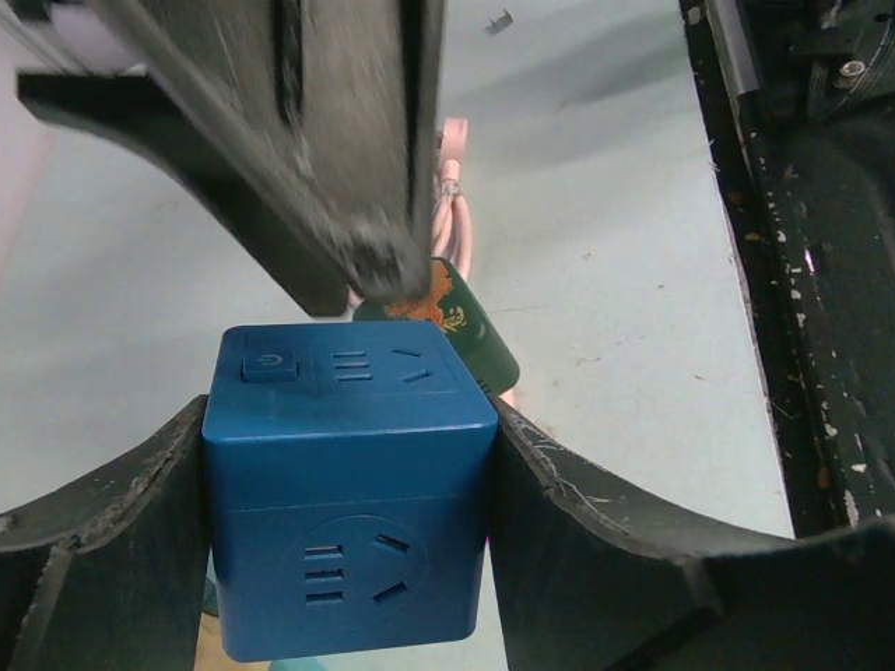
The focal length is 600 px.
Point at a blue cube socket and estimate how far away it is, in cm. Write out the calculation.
Pixel: (351, 425)
Endpoints: (207, 496), (486, 480)
Apparent size = sqrt((486 - 207)**2 + (496 - 480)**2) = 279 px
Real size ~ 5.4 cm
Distance from the camera = focal length * real size / apparent size = 600 * 5.4 / 279 = 11.6 cm
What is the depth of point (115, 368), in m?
0.513
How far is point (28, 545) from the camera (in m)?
0.059
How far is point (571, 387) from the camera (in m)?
0.320
